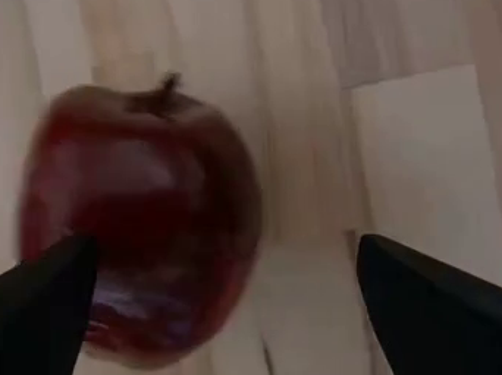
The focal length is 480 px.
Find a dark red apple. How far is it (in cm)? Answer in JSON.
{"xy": [140, 176], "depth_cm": 11.4}
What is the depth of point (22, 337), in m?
0.069
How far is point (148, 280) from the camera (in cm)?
11.6
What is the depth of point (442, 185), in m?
0.169
